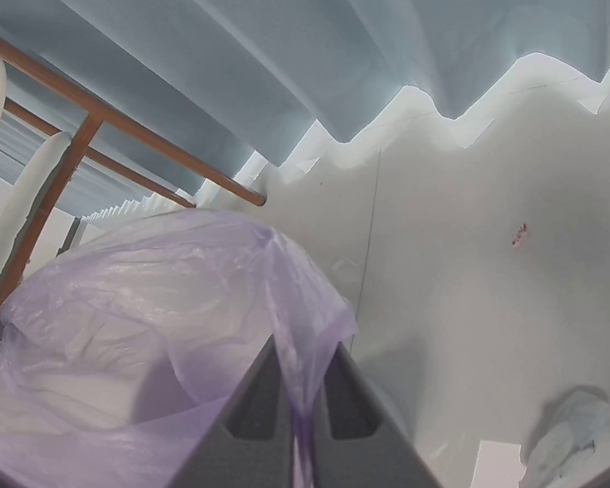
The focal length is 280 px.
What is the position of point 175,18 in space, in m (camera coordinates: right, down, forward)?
(-0.208, -0.341, 0.326)

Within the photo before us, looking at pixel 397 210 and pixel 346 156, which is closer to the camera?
pixel 397 210

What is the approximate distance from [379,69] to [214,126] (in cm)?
40.4

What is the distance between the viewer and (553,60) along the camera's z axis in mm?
274

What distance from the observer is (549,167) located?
0.28 metres

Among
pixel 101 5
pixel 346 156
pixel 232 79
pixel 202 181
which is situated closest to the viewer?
pixel 101 5

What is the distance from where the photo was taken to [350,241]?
45.6 cm

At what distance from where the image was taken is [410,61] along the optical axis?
13.12 inches

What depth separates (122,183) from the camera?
3.502 ft

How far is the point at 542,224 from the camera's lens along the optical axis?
0.909 ft

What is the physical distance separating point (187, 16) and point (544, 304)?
0.62m

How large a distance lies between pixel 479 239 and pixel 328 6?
1.207 feet

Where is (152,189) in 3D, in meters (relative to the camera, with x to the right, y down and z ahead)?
(-0.452, -0.147, 0.763)

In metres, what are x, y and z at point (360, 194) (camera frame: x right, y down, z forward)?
(0.096, -0.084, 0.473)

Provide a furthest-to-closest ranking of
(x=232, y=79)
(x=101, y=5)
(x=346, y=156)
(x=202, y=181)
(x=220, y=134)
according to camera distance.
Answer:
1. (x=202, y=181)
2. (x=220, y=134)
3. (x=346, y=156)
4. (x=232, y=79)
5. (x=101, y=5)

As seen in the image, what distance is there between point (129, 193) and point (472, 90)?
1.38 m

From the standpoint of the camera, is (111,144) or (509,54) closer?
(509,54)

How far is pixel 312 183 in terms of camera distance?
22.12 inches

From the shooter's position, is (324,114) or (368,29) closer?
(368,29)

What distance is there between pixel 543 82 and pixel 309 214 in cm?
46.0

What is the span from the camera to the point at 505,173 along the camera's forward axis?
0.32 m

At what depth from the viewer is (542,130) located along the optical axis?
11.64 inches

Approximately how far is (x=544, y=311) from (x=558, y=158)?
0.19 meters
